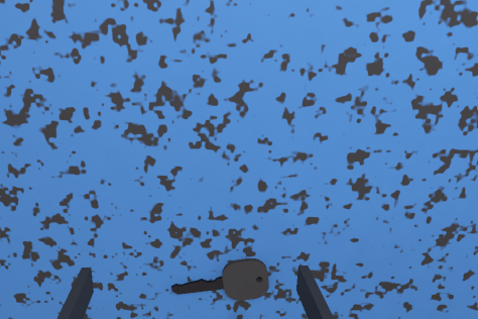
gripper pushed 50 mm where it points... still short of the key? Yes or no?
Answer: yes
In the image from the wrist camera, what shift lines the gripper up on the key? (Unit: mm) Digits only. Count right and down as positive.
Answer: (23, 51)
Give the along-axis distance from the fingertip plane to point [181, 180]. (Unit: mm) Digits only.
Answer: 77
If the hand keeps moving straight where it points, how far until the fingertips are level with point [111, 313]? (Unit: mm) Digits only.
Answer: 81
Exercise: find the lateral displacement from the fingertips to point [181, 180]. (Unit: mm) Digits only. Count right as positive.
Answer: -8
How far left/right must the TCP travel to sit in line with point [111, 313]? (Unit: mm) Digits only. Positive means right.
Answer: -53
